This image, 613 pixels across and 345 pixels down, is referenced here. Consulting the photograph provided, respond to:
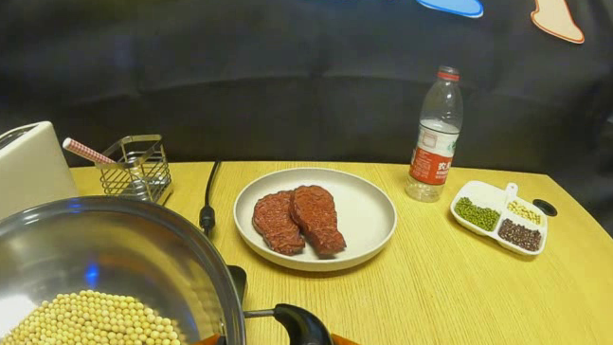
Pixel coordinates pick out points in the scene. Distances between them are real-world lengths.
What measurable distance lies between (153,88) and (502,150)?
0.709 meters

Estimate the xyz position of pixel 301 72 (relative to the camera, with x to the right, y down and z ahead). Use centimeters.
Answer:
(-0.4, -20.0, 50.8)

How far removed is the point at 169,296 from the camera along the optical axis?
0.560 feet

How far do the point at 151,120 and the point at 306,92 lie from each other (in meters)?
0.299

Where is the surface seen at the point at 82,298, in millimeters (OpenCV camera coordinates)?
(-171, 104, 167)

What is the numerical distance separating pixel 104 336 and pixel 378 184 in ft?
1.482

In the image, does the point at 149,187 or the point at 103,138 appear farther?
the point at 103,138

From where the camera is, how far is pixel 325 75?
51.2cm

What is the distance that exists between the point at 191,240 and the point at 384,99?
1.556 feet

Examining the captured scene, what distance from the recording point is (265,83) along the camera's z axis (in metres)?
0.513

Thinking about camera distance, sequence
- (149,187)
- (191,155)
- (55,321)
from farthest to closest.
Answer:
1. (191,155)
2. (149,187)
3. (55,321)

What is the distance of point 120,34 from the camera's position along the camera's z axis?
0.432 metres

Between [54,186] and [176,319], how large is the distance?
322 mm

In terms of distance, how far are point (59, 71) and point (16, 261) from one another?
1.671ft

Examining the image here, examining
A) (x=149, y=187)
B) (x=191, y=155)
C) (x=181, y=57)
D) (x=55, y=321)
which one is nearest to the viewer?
(x=55, y=321)

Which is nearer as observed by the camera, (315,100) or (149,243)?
(149,243)

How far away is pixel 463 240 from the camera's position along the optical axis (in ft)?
1.205

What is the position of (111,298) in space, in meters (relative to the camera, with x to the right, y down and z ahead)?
(-0.145, 0.102, 0.173)

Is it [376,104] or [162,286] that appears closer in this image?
[162,286]

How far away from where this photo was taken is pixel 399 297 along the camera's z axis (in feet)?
0.927

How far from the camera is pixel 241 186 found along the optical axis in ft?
1.564

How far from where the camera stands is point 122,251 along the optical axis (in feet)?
0.603

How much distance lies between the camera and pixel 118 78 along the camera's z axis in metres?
0.475
